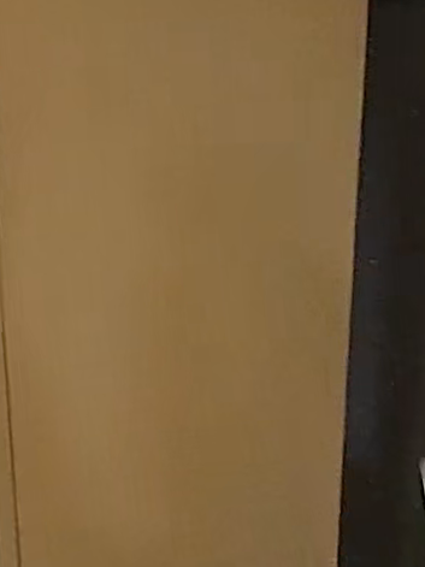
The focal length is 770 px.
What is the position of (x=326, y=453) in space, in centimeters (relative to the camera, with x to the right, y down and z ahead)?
(15.1, 22.2, 101.1)

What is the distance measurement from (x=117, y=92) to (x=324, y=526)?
24.64 inches

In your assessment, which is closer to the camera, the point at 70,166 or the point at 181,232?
the point at 70,166

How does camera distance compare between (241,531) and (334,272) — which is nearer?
(334,272)

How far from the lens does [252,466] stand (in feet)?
3.35

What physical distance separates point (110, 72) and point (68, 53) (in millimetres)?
49

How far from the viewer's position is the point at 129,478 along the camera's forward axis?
99.6 cm

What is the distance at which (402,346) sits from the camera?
1019 mm

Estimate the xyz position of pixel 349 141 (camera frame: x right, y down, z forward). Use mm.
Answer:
(158, -164, 871)

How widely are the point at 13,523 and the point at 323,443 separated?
1.294 ft

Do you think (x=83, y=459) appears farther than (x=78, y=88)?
Yes

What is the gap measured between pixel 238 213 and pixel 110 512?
1.383 ft

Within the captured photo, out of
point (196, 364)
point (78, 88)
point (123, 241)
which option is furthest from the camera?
point (196, 364)

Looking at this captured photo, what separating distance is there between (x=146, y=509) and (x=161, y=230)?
38.4 centimetres

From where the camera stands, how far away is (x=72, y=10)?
2.474 ft

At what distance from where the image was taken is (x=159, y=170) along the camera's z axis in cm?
85.4

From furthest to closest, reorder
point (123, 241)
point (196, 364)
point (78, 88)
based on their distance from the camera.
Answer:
point (196, 364), point (123, 241), point (78, 88)

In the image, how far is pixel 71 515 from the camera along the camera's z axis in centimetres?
97.7

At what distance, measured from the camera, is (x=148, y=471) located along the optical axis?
3.292 ft

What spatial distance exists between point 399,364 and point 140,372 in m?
0.35

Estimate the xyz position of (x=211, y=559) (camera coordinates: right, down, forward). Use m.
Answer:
(-0.001, 0.370, 1.047)

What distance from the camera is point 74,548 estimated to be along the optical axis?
990 mm

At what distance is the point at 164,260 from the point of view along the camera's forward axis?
897mm
